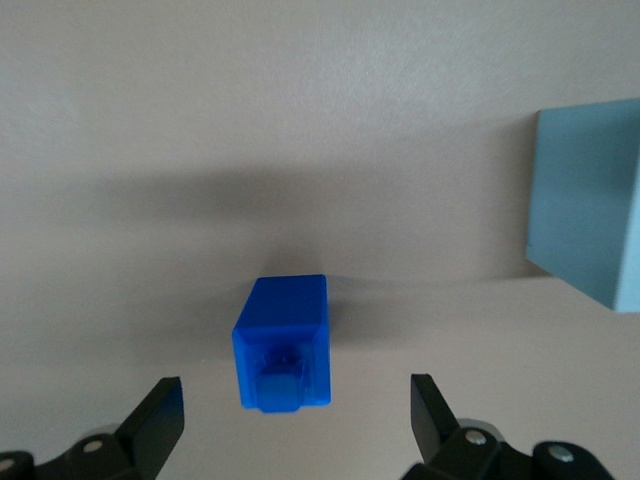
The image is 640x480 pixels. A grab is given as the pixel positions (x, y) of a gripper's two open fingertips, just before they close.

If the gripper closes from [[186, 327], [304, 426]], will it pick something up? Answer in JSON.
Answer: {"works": false, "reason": "slips"}

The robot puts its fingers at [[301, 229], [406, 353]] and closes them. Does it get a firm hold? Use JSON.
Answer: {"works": false, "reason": "misses"}

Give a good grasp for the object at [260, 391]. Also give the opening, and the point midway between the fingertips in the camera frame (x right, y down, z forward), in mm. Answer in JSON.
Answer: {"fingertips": [[219, 352], [351, 346]], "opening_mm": 70, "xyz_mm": [-21, 58, 204]}

